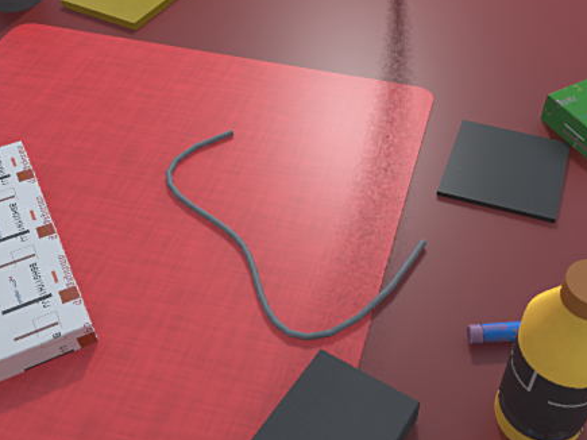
i need the depth for pixel (x=61, y=255)
Give it in inches. Tell me briefly. The depth of pixel (x=61, y=255) is 20 inches.
pixel (x=8, y=266) further from lens than pixel (x=462, y=126)
True or false? false
Check: pixel (x=557, y=145) nearer than 10 inches to camera? True or false? false
What's the z-distance of the tile at (x=506, y=170) from the camera in inches? Tell me briefly. The distance between the lens and the tile at (x=506, y=170) is 23 inches.
